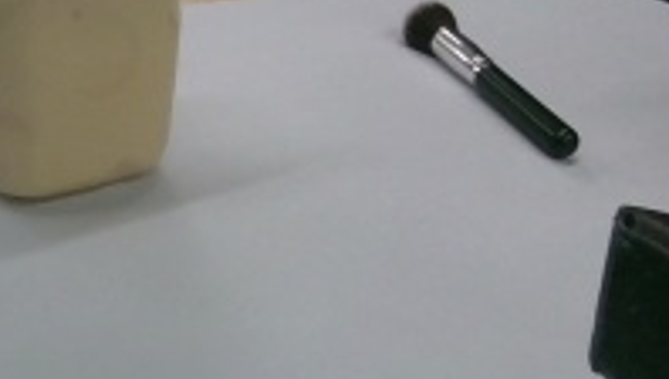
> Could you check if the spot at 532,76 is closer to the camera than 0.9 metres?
Yes.
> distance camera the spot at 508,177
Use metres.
0.372
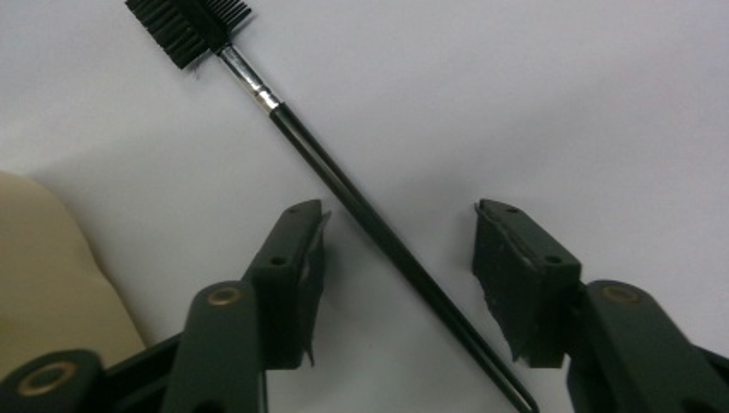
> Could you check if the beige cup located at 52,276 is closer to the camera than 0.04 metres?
No.
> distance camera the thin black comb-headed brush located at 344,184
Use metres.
0.105
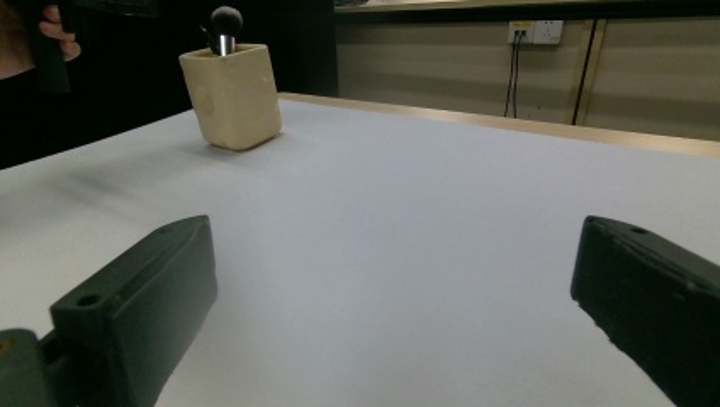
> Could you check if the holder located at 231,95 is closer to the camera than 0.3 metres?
No.
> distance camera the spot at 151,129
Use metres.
0.547
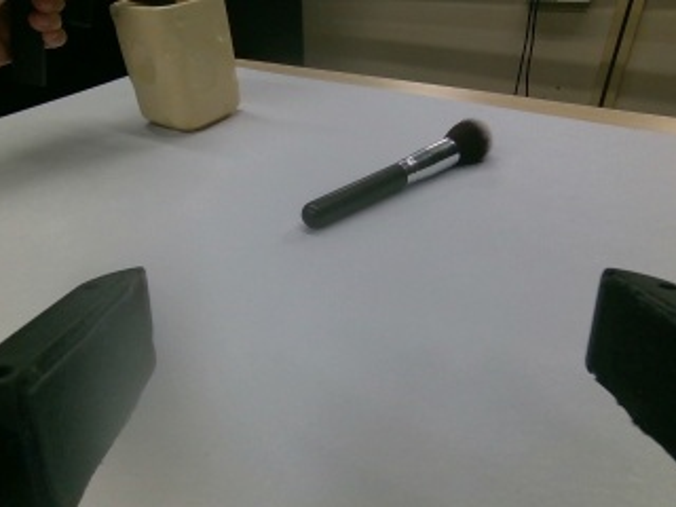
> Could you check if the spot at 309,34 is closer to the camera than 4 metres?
Yes.
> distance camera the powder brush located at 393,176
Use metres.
0.310
